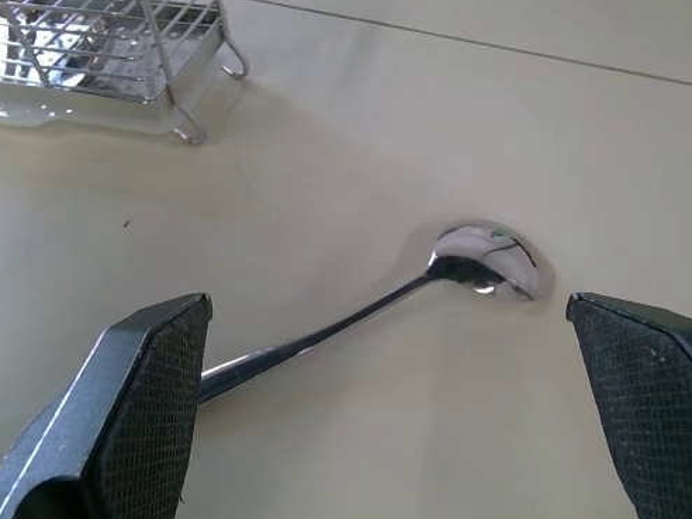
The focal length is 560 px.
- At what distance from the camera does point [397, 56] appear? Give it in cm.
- 30.9 cm
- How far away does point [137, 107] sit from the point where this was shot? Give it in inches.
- 10.3 in
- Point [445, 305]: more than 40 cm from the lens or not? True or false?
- False
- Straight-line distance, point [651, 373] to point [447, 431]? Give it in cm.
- 9.8 cm
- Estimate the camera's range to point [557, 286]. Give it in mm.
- 207 mm
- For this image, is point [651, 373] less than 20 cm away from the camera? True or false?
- True
